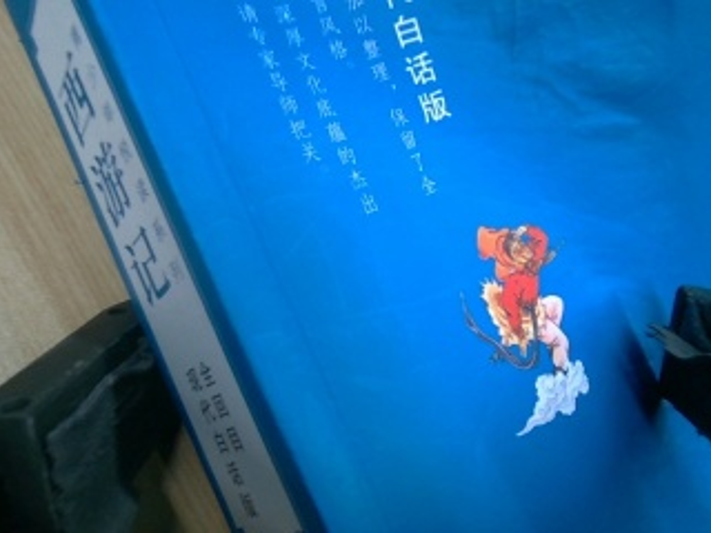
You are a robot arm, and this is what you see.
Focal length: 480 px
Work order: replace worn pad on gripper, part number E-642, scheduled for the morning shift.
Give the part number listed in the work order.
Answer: The part number is E-642.
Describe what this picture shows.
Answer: A blue book with Chinese text and a small illustrated figure above a cloud lies on a wood-grain surface, with dark gripper fingers on either side.
At what distance from the camera does the white spine label located at (129,256) appear? Answer in a sentence.
Answer: The estimated depth of the white spine label located at (129,256) from the camera is 6cm.
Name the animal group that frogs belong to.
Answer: Frogs are amphibians.
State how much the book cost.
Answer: Can't tell from the photo.
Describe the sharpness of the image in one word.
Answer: Blurry
